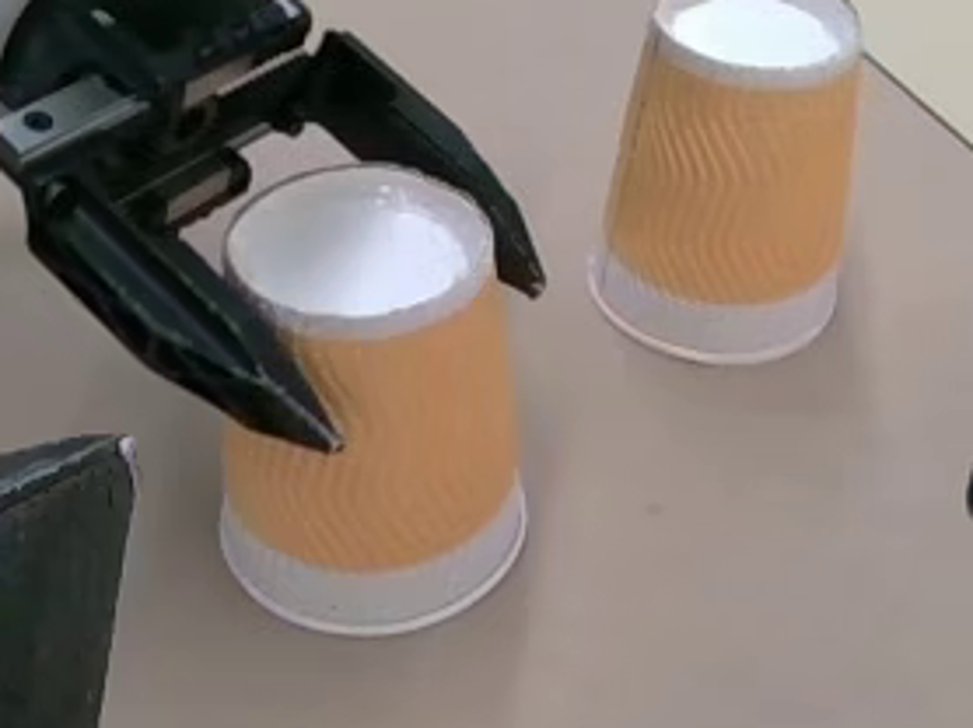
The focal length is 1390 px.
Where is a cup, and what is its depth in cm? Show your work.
Location: (369, 260)
Edge pixels: (374, 166), (374, 635)
Size in pixels = 635 - 166 = 469 px
Physical size ≈ 10.3 cm
Depth = focal length × physical size / size in pixels = 1390 × 10.3 / 469 = 30.5 cm
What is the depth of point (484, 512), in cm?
31.4
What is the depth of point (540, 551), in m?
0.33
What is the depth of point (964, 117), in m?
0.48
